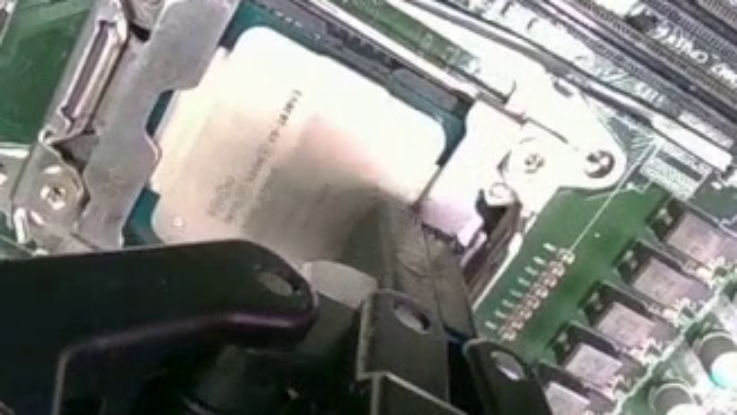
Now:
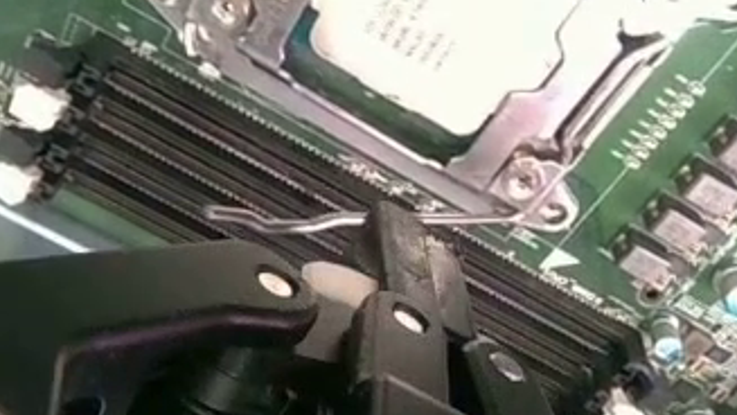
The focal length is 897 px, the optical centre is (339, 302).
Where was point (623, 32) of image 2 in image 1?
[484, 203]
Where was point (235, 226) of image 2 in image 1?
out of view
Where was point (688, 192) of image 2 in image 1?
[568, 362]
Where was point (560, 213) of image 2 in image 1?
hidden
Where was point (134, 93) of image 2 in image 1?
out of view
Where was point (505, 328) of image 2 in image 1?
out of view
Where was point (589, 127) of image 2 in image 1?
hidden
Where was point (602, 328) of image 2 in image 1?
out of view
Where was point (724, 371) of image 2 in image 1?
out of view
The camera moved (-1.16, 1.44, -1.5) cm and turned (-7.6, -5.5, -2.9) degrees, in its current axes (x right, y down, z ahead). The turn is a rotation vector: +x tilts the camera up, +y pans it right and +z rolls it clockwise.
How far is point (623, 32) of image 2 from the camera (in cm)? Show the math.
Match in image 1: (484, 203)
Lens distortion: small
Without the rotation = (484, 203) rotated by (7.6, 5.5, 2.9) degrees = (587, 87)
Shift in y = 87 − 32 = 55 px
Pixels from centre = 87 − 302 = -215 px
Depth = (focal length × move down − pixels from centre × move ahead) / shift = (897 × 1.44 − (-215) × (-1.5)) / 55 = (1291.68 − 322.5) / 55 = 969.18 / 55 = 17.6 cm
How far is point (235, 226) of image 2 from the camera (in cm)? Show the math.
Match in image 1: out of view, so can't triangulate
Depth by eye ≈ 21.0 cm
